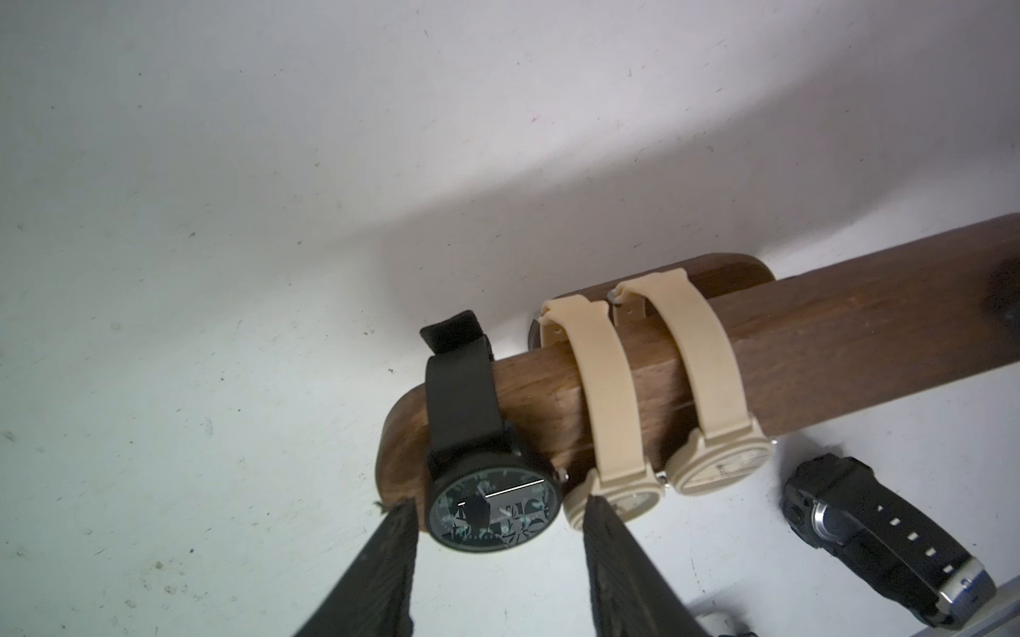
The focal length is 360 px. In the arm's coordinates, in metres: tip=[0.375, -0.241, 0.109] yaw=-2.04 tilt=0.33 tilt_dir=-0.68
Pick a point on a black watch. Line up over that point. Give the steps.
Black watch: at (493, 510)
Where the gripper would land: (503, 506)
Offset right in the image ≈ -0.003 m
Offset up in the image ≈ -0.003 m
Image right, in the arm's axes = (cos(yaw), sin(yaw)) = (cos(-2.04), sin(-2.04)) = (-0.452, -0.892)
Image up, in the arm's axes = (-sin(yaw), cos(yaw)) = (0.892, -0.452)
Move = offset right × image right + offset up × image up = -0.003 × (-0.452, -0.892) + (-0.003) × (0.892, -0.452) = (-0.001, 0.004) m
Target = tip + move = (0.375, -0.241) + (-0.001, 0.004) = (0.374, -0.237) m
Length of the move = √((-0.001)² + 0.004²) = 0.004 m
Lined up to begin with (within 0.02 m)? 0.004 < 0.02, so yes
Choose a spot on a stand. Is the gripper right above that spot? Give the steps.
Stand: at (828, 341)
Where the gripper would land: (503, 506)
Offset right in the image ≈ 0.104 m
Offset up in the image ≈ 0.038 m
Image right, in the arm's axes = (cos(yaw), sin(yaw)) = (cos(-2.04), sin(-2.04)) = (-0.452, -0.892)
Image up, in the arm's axes = (-sin(yaw), cos(yaw)) = (0.892, -0.452)
Move = offset right × image right + offset up × image up = 0.104 × (-0.452, -0.892) + 0.038 × (0.892, -0.452) = (-0.013, -0.110) m
Target = tip + move = (0.375, -0.241) + (-0.013, -0.110) = (0.362, -0.351) m
Length of the move = √((-0.013)² + (-0.110)²) = 0.111 m
Lined up (within 0.02 m)? 0.111 ≥ 0.02, so no
